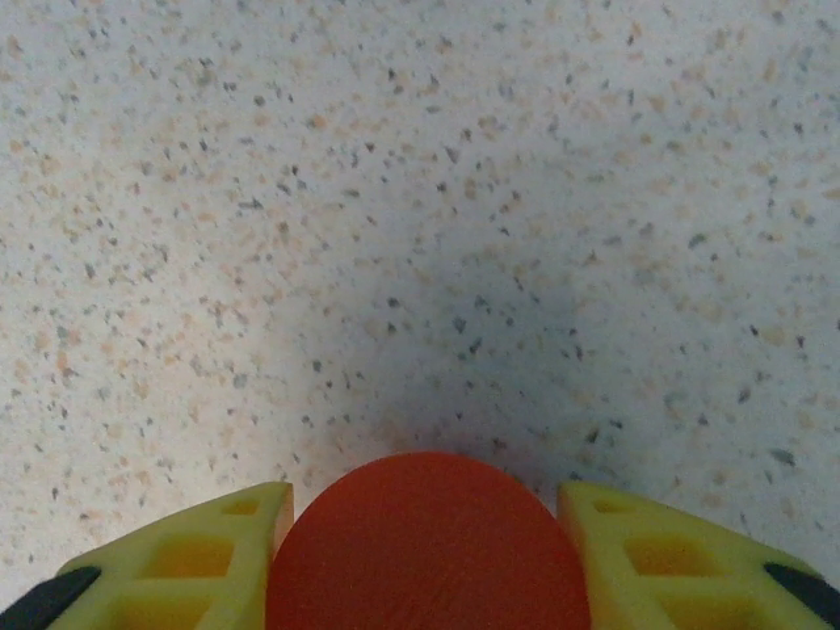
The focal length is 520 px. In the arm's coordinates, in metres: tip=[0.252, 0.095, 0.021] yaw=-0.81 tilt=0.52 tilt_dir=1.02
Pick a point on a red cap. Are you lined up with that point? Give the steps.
Red cap: at (427, 571)
Where the gripper would land: (429, 511)
Error right in the image ≈ 0.003 m
Error up in the image ≈ -0.001 m
Image right, in the arm's axes = (cos(yaw), sin(yaw)) = (cos(-0.81), sin(-0.81)) = (0.689, -0.724)
Image up, in the arm's axes = (-sin(yaw), cos(yaw)) = (0.724, 0.689)
Move = error right · image right + error up · image up = 0.003 · (0.689, -0.724) + (-0.001) · (0.724, 0.689) = (0.001, -0.003) m
Target = tip + move = (0.252, 0.095) + (0.001, -0.003) = (0.253, 0.092) m
Length of the move = √(0.001² + (-0.003)²) = 0.003 m
Lined up (within 0.02 m)? 0.003 < 0.02, so yes
